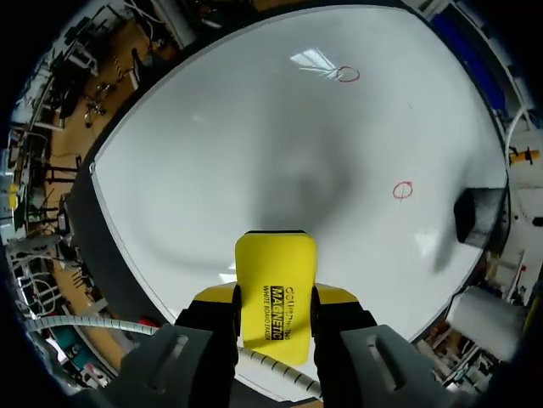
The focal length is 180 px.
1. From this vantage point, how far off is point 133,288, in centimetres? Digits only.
18.5
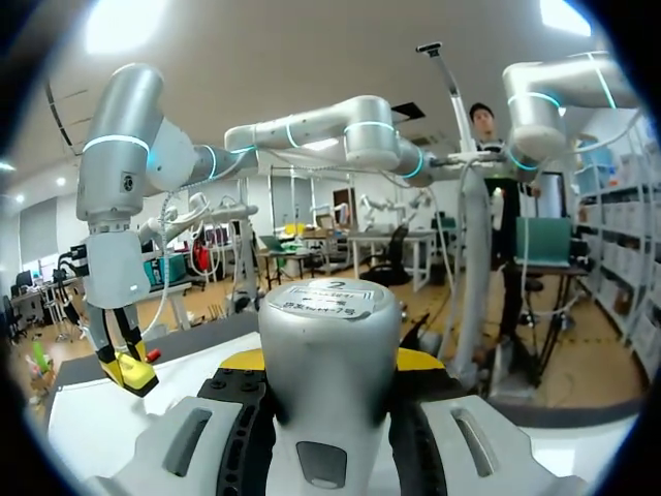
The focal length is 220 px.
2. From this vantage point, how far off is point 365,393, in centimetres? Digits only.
6.3
